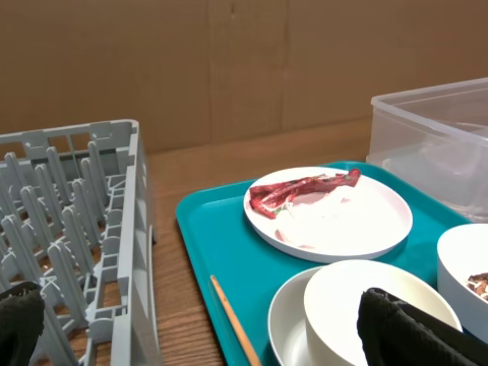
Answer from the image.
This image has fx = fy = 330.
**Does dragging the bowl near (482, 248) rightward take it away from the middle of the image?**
yes

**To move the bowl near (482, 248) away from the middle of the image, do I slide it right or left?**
right

